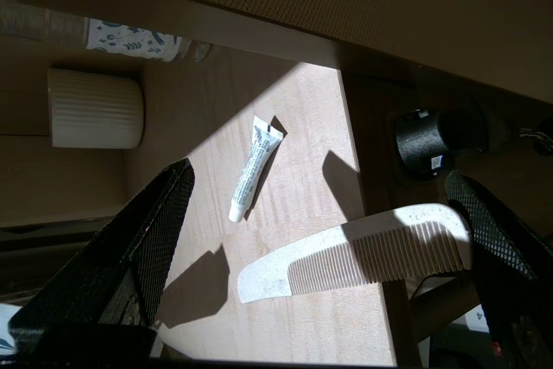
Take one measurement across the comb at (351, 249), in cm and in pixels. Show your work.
Actual size ≈ 2.8 cm
Edge pixels: (348, 222), (357, 286)
Size in the image = √((357 - 348)² + (286 - 222)²) = 65 px
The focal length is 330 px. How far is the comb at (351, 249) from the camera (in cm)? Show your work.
Depth = focal length × actual size / size in the image = 330 × 2.8 / 65 = 14.2 cm
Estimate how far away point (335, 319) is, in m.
0.160
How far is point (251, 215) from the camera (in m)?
0.217
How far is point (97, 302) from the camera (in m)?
0.064
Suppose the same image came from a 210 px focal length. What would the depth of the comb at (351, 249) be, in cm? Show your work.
Depth = focal length × actual size / size in the image = 210 × 2.8 / 65 = 9.0 cm
